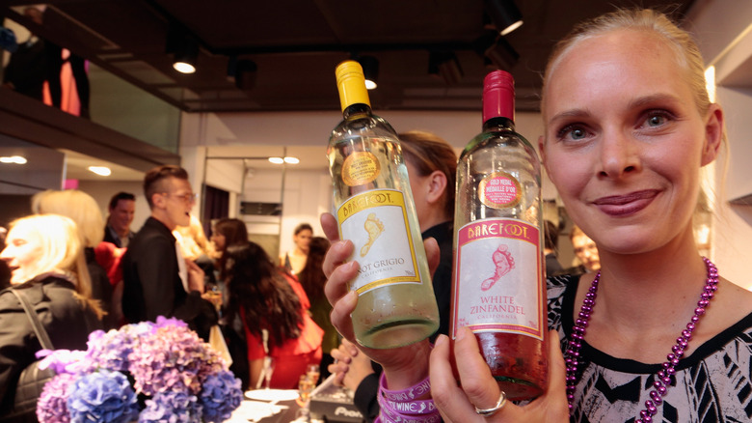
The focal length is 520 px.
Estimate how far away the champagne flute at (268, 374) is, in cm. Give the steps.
Edges: (268, 356), (268, 388)
Actual size ≈ 18.2 cm
Apparent size = 388 − 356 = 32 px
Depth = focal length × actual size ÷ apparent size = 520 × 18.2 ÷ 32 = 295.8 cm
